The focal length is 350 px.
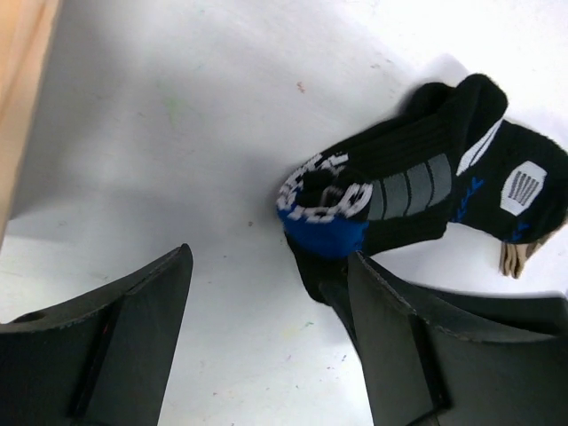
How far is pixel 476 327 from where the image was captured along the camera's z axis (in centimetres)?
7.2

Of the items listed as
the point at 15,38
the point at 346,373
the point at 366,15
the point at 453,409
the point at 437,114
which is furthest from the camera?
the point at 346,373

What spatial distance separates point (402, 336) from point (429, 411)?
0.68 inches

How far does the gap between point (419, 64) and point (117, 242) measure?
19.4 cm

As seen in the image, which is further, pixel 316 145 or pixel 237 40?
pixel 316 145

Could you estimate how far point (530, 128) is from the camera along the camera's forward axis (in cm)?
29.7

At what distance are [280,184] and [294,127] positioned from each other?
0.031 metres

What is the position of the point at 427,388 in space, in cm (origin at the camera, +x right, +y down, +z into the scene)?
(3.0, 3.5, 7.0)

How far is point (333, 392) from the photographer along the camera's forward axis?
31.1cm

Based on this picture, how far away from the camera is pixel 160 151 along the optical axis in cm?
15.2

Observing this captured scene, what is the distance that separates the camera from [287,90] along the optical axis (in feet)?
0.560

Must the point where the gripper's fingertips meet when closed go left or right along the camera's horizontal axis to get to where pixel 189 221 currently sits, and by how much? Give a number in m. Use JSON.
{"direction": "left", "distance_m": 0.040}

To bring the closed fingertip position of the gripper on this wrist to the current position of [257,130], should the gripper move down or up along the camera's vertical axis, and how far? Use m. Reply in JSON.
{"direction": "up", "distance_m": 0.060}

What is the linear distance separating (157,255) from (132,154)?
5.1 centimetres

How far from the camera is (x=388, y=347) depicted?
95 millimetres

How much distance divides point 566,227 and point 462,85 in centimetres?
35.5

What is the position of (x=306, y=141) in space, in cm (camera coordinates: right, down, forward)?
(1.3, -4.0, 18.8)

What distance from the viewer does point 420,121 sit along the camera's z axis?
0.655 ft

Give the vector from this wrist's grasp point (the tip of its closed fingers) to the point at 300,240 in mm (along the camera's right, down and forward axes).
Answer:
(15, -5, 20)

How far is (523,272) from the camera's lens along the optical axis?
420 mm

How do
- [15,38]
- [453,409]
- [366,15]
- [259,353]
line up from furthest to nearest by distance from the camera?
[259,353] > [366,15] > [15,38] > [453,409]

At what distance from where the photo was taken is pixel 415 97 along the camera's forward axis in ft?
0.687

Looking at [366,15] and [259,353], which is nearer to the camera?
[366,15]

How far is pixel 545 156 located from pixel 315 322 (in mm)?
220

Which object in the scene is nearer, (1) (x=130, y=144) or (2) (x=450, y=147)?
(1) (x=130, y=144)

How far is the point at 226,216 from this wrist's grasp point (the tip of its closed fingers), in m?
0.044

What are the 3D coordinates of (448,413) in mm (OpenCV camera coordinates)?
(32, 38, 66)
